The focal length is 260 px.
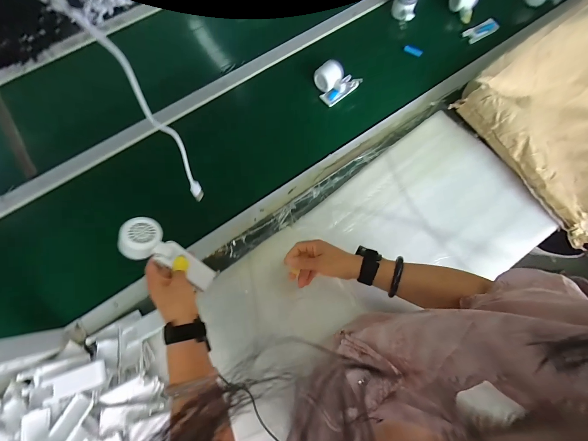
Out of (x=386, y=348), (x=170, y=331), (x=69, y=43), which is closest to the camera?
(x=386, y=348)

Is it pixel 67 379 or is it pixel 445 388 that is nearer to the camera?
pixel 445 388

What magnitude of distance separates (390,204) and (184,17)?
776 mm

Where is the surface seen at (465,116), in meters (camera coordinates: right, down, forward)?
(0.410, -0.249, 0.628)

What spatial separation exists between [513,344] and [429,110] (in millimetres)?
597

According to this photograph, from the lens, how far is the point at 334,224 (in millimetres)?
576

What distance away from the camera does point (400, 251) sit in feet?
1.803

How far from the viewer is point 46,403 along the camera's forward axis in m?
0.455

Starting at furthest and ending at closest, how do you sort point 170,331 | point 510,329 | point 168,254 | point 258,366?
point 258,366 → point 168,254 → point 170,331 → point 510,329

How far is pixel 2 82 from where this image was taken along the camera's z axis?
2.249 feet

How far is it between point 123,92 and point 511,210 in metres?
1.042

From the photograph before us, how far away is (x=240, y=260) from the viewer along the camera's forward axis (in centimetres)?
57.3

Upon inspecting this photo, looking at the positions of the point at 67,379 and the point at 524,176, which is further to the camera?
the point at 524,176

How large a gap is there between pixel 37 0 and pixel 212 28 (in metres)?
0.483

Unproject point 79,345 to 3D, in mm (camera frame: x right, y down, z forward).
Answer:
(-411, 239, 502)

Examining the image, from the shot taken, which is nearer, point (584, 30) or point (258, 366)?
point (258, 366)

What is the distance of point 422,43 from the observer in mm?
731

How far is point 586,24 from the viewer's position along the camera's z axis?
25.53 inches

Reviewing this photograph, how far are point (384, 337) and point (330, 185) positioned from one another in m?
0.374

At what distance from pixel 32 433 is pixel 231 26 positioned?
1031 mm

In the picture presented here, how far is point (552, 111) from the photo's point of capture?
2.119 ft

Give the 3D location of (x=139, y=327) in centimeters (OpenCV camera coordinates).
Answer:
(-30.3, 21.0, 51.6)

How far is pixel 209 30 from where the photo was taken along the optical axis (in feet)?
2.604
